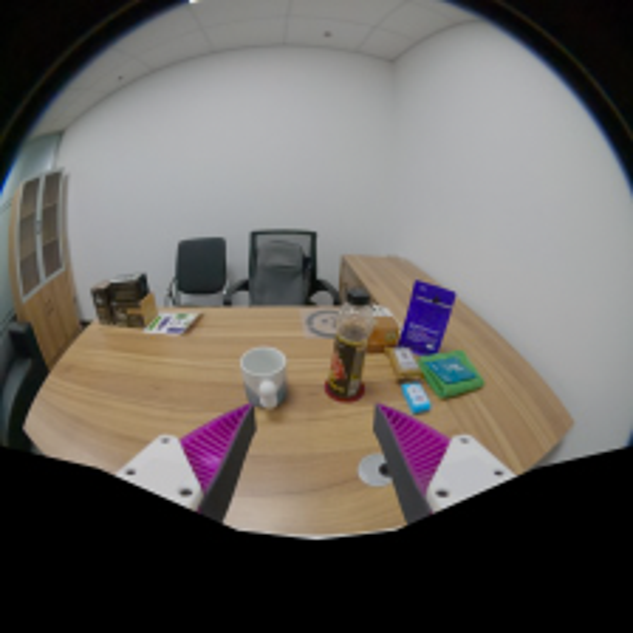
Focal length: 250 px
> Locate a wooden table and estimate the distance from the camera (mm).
(170, 397), 453 mm
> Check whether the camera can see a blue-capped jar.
no
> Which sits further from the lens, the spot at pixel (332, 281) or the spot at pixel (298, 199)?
Between the spot at pixel (298, 199) and the spot at pixel (332, 281), the one lying at greater depth is the spot at pixel (332, 281).
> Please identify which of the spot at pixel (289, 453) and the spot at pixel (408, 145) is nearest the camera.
From the camera's viewpoint, the closer of the spot at pixel (289, 453) and the spot at pixel (408, 145) is the spot at pixel (289, 453).
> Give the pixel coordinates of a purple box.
(430, 315)
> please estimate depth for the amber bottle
The amber bottle lies at roughly 447 mm from the camera.
